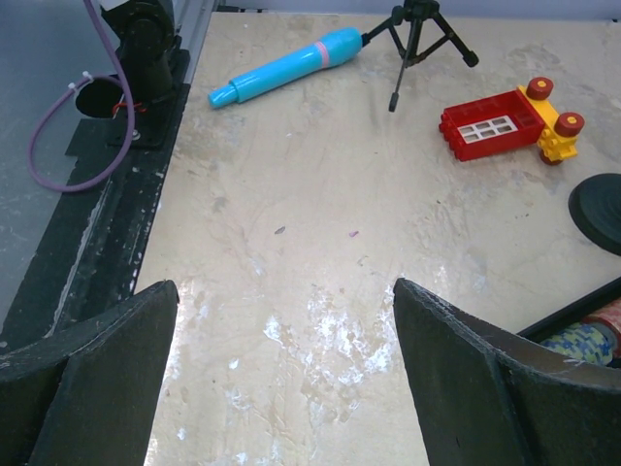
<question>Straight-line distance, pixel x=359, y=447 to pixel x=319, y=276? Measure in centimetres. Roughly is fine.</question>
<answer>Somewhere around 16 cm.</answer>
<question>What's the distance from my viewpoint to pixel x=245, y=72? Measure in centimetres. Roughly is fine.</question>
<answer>Around 61 cm.</answer>
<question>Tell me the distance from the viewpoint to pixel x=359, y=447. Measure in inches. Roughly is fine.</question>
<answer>About 13 in.</answer>
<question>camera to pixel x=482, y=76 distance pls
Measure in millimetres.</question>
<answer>619 mm or so.</answer>
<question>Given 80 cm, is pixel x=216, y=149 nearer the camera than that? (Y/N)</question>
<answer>Y</answer>
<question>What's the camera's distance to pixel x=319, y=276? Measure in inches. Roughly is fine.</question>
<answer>Estimated at 17 in.</answer>
